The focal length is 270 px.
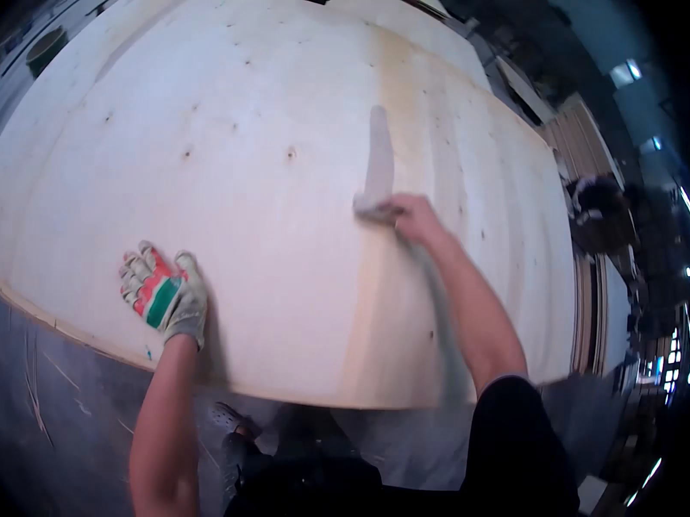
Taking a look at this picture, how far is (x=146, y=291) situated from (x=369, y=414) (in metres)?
1.441

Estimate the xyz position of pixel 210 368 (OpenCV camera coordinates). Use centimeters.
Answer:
(-23.8, 19.6, 39.7)

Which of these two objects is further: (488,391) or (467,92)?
(467,92)

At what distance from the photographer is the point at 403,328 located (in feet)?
1.732

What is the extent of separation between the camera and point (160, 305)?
33.8 centimetres

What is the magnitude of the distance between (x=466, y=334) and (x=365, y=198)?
1.082ft

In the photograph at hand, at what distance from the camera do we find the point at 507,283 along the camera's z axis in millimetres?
711

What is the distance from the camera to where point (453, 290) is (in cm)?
38.7

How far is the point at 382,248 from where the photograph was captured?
536 mm

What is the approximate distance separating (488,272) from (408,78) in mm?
671

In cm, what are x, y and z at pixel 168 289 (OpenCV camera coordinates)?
(-27.3, 4.9, 34.2)

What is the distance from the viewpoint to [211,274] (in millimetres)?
414

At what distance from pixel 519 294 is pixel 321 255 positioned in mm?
696

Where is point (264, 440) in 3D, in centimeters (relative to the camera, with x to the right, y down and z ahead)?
(-40.2, 92.6, 106.3)

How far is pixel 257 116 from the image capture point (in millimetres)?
488

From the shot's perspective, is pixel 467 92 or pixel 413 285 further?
pixel 467 92

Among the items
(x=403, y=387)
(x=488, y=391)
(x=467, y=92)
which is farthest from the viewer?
(x=467, y=92)

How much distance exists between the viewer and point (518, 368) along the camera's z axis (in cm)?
29.2

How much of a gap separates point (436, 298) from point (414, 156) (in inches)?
14.08

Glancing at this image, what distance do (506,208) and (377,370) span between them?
0.664m

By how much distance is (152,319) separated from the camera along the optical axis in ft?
1.111

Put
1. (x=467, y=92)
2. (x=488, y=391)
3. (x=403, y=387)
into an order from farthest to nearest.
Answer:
(x=467, y=92)
(x=403, y=387)
(x=488, y=391)
